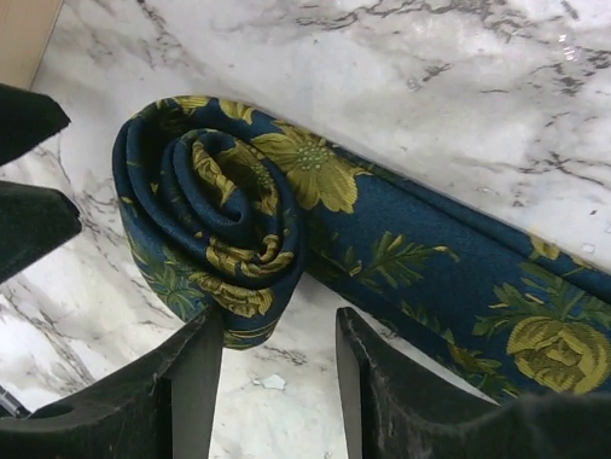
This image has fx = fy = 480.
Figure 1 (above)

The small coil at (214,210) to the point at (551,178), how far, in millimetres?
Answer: approx 94 mm
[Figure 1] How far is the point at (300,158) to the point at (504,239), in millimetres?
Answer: Straight line: 67 mm.
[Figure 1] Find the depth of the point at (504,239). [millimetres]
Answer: Around 133 mm.
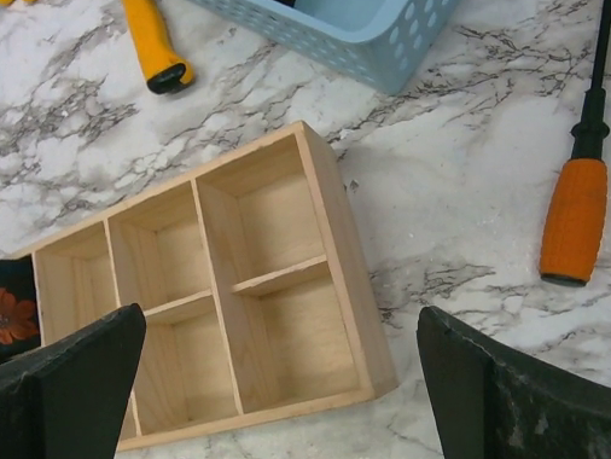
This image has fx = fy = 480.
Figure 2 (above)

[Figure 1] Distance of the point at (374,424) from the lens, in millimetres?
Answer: It's roughly 74 mm from the lens.
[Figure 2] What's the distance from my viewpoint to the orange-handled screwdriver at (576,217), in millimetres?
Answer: Roughly 236 mm.
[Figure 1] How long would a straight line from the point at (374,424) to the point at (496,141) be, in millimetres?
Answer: Roughly 91 mm.
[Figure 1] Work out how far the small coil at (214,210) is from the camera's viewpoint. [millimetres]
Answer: About 139 mm.
